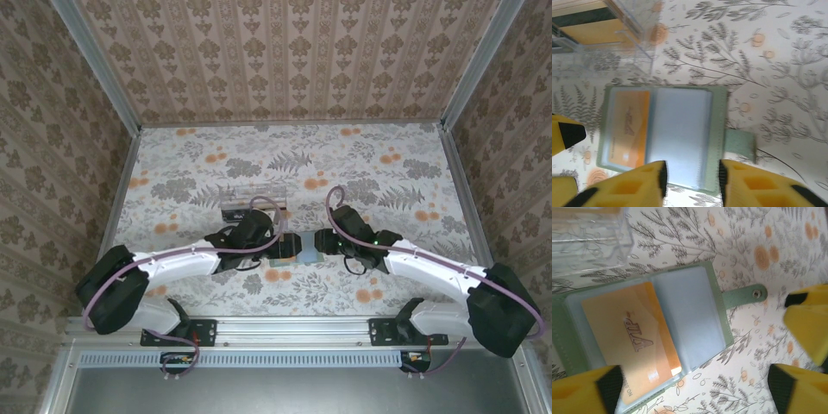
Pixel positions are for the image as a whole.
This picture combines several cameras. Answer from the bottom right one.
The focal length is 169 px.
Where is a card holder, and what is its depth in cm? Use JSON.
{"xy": [690, 314], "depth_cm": 16.8}
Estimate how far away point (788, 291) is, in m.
0.30
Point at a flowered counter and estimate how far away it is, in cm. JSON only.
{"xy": [746, 250], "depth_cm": 24.1}
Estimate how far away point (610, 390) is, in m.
0.08
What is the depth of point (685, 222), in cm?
18.2
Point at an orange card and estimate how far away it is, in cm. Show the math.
Pixel: (625, 332)
Edges: (615, 291), (655, 387)
Size in pixels = √((655 - 615)² + (387 - 291)²) = 104 px
Real size ≈ 8.7 cm
Depth = focal length × real size / size in pixels = 169 × 8.7 / 104 = 14.1 cm
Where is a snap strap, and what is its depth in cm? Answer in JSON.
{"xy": [746, 295], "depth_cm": 22.4}
